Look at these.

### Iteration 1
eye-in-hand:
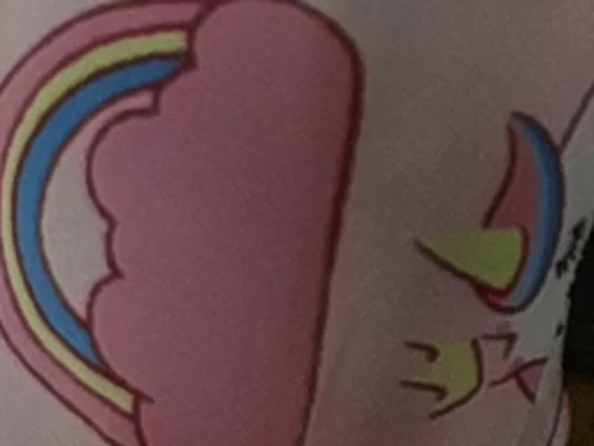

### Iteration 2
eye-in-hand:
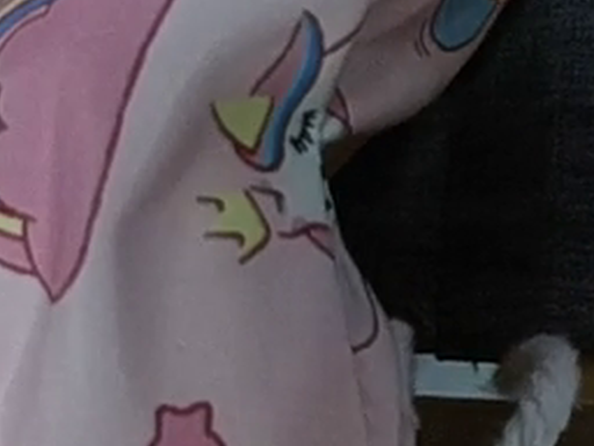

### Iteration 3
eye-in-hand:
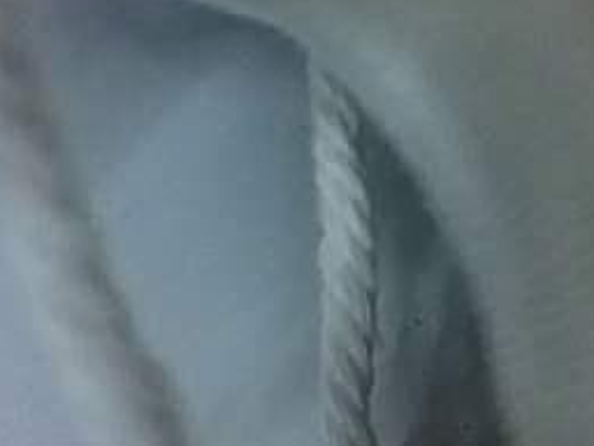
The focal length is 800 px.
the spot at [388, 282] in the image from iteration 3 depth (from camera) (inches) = 4.8

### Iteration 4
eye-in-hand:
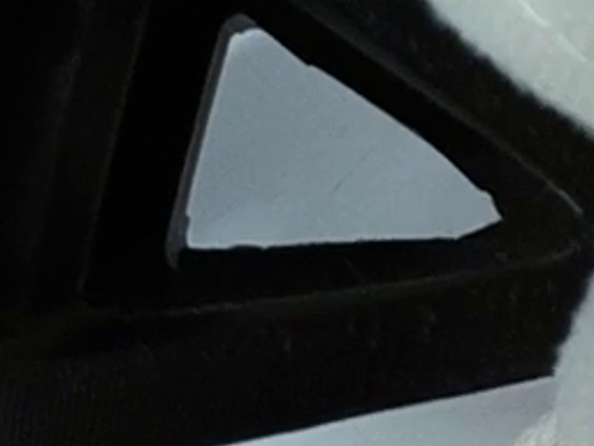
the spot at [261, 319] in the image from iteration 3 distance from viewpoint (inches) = 4.9
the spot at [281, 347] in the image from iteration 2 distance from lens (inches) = 3.2
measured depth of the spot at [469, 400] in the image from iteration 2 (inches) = 3.7
